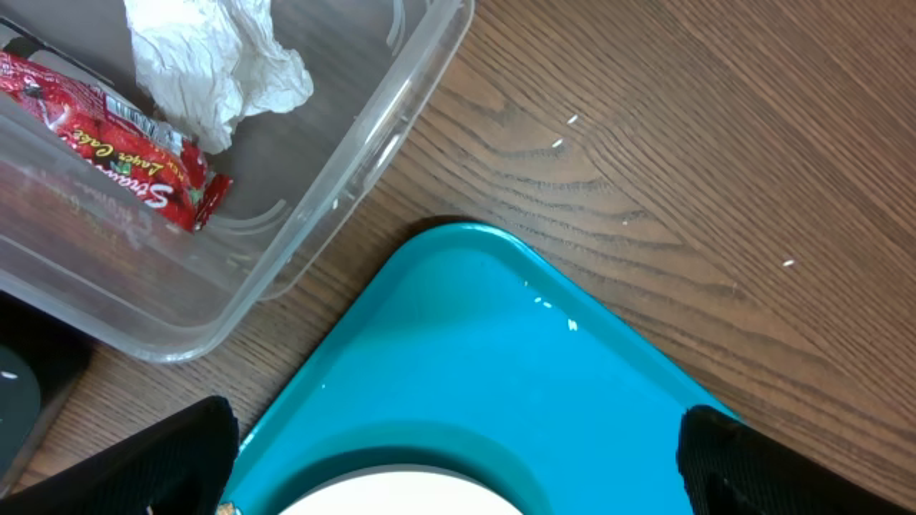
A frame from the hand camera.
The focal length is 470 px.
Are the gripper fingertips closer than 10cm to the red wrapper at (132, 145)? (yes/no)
no
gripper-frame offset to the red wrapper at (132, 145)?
left: 13.5cm, then up: 3.1cm, then forward: 12.1cm
